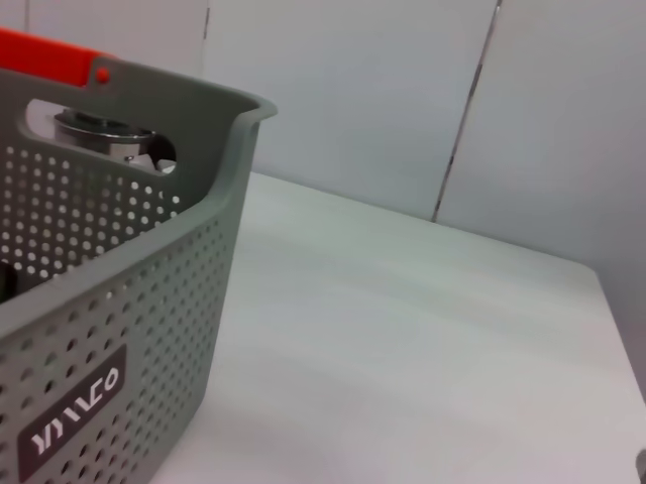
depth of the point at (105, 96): 38.2 cm
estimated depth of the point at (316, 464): 36.2 cm
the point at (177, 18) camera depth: 87.6 cm
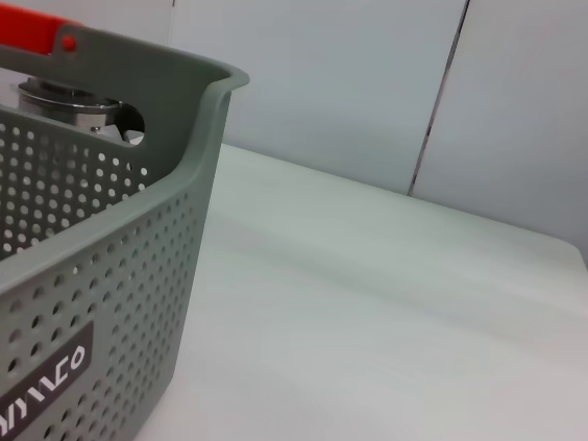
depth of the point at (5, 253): 42.4 cm
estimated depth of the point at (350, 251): 63.7 cm
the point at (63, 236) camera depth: 19.8 cm
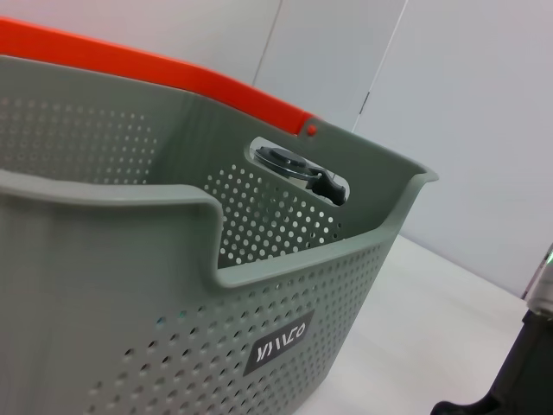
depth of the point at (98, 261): 14.7 cm
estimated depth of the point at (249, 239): 49.7 cm
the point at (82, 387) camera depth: 17.0 cm
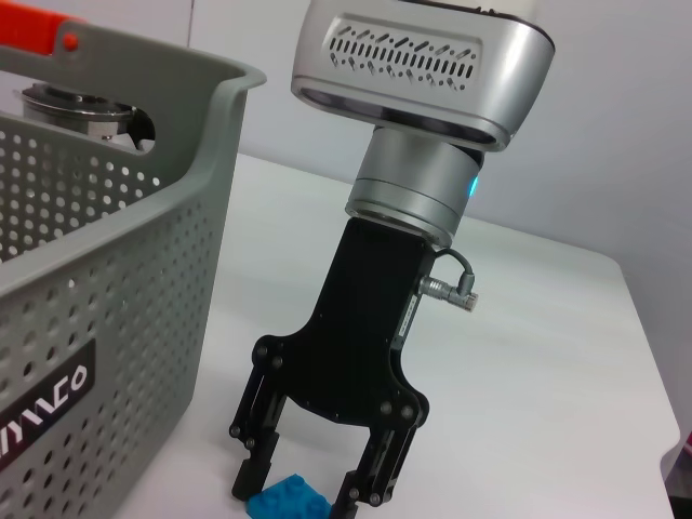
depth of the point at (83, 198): 38.9 cm
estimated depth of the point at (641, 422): 47.9 cm
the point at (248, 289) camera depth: 53.4 cm
